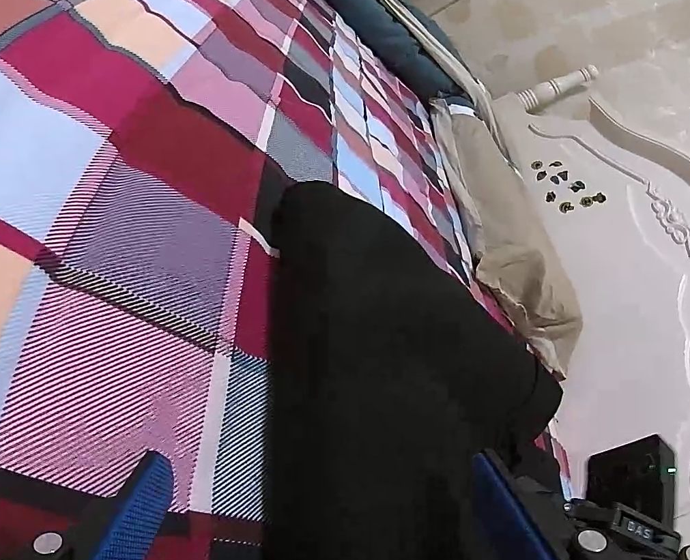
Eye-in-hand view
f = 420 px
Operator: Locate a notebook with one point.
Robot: This photo doesn't show any notebook.
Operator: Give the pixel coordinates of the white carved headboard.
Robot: <659, 268>
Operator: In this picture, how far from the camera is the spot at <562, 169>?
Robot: 1040 mm or so.
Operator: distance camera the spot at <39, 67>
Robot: Somewhere near 109 mm.
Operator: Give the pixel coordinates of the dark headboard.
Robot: I don't see the dark headboard anywhere in the frame.
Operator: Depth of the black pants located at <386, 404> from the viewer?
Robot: About 146 mm.
